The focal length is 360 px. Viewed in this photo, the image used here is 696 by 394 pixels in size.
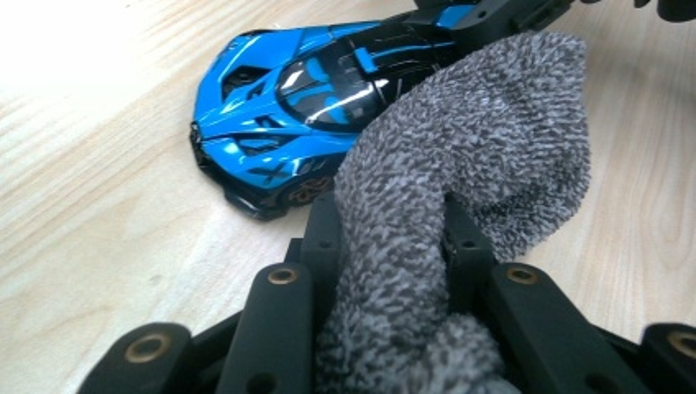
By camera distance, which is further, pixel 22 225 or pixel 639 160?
pixel 639 160

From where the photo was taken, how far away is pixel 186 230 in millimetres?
124

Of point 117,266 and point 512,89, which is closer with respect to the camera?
point 512,89

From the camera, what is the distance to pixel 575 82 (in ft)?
0.28

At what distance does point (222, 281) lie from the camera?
0.388 feet

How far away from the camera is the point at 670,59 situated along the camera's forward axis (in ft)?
0.74

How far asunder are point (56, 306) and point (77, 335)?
0.01m

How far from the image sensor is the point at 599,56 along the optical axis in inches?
8.45

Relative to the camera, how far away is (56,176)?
124 mm

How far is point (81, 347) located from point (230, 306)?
0.04m

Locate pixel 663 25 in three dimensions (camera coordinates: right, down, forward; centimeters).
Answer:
(21.7, -11.8, 24.4)

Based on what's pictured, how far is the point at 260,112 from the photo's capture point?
0.12m

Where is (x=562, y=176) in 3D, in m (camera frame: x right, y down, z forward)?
(0.053, -0.005, 0.088)

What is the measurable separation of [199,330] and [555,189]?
0.11m

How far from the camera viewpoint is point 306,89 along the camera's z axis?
0.13 meters

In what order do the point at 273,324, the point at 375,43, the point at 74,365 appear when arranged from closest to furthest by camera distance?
the point at 273,324 → the point at 74,365 → the point at 375,43
